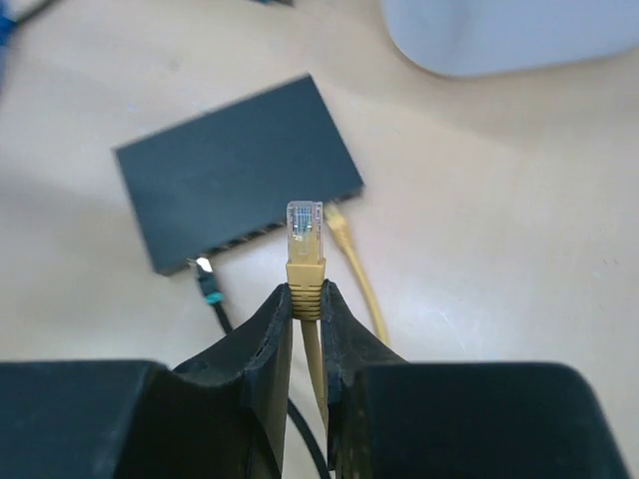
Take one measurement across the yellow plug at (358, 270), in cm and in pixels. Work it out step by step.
True size ≈ 10.6 cm
Endpoints: (329, 203), (389, 341)
Size in the image = sqrt((389 - 329)^2 + (341 - 203)^2) = 150 px
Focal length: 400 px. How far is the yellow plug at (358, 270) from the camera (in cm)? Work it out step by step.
Distance from the camera = focal length * true size / size in the image = 400 * 10.6 / 150 = 28.3 cm
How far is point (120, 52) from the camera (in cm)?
33.1
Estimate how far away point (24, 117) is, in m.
0.318
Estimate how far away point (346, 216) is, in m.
0.299
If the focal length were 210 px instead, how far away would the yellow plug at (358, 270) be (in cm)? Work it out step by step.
Distance from the camera = focal length * true size / size in the image = 210 * 10.6 / 150 = 14.8 cm
